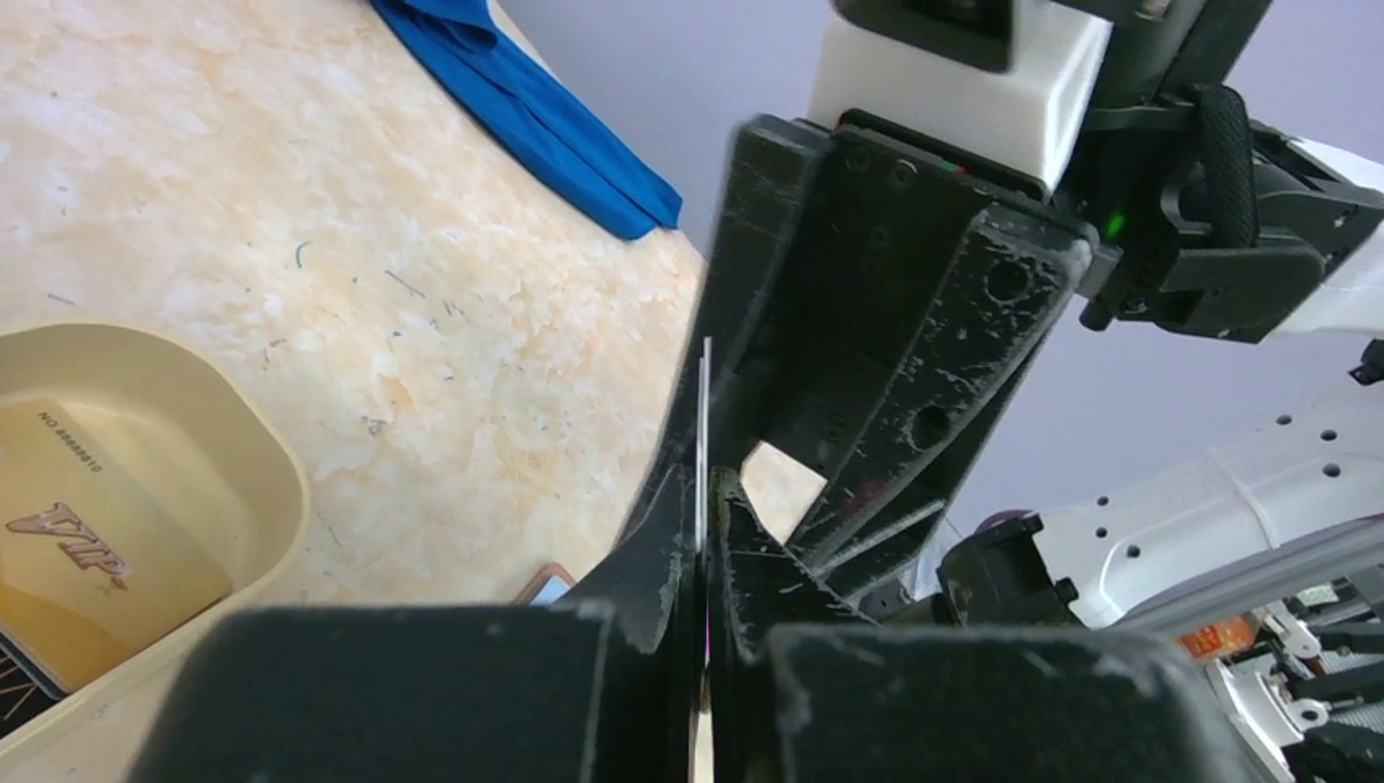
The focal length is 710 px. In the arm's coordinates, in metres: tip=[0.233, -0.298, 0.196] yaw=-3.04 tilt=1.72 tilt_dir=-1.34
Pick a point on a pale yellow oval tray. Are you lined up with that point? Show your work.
Pale yellow oval tray: pixel (146, 395)
Spot straight below the gripper: (335, 766)
Offset right in the image: about -0.115 m
Offset up in the image: about 0.086 m
Image right, in the arm's axes = (cos(yaw), sin(yaw)) = (cos(-3.04), sin(-3.04)) = (-0.995, -0.101)
Image up, in the arm's axes = (-sin(yaw), cos(yaw)) = (0.101, -0.995)
Move = offset right * image right + offset up * image up = -0.115 * (-0.995, -0.101) + 0.086 * (0.101, -0.995) = (0.123, -0.074) m
New position = tip + move = (0.233, -0.298) + (0.123, -0.074) = (0.356, -0.372) m
Distance to move = sqrt(0.123^2 + (-0.074)^2) = 0.144 m
Lined up (within 0.02 m)? 0.144 >= 0.02, so no
